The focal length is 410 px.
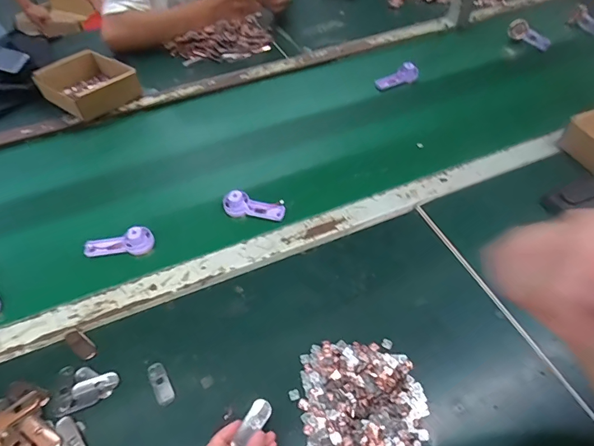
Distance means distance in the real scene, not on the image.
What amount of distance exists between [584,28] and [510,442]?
0.994 metres

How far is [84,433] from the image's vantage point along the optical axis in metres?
0.426

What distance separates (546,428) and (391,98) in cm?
67.1

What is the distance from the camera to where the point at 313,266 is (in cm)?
54.8

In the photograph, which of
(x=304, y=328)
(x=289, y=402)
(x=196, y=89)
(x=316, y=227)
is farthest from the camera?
(x=196, y=89)

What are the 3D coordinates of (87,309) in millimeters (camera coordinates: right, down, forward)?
(-267, 111, 519)

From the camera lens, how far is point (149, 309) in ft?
1.692

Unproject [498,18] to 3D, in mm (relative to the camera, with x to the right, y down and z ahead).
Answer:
(462, -468, 931)

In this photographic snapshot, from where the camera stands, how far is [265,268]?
1.806ft

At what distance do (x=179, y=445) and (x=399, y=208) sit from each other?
42.2 cm

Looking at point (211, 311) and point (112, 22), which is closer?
point (211, 311)

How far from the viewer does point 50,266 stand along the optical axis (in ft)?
2.954

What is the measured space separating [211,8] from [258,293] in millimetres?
664

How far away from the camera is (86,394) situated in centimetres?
45.1

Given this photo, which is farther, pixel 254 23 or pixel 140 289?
pixel 254 23

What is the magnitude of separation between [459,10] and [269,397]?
36.77 inches

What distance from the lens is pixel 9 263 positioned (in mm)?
853

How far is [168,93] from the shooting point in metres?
0.817

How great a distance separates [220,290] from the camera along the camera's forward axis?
53.3 centimetres

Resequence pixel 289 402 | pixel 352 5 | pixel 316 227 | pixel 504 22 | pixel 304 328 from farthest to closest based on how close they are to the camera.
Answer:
pixel 352 5
pixel 504 22
pixel 316 227
pixel 304 328
pixel 289 402

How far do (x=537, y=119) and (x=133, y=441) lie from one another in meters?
1.008

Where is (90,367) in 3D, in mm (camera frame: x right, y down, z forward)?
(-239, 167, 470)
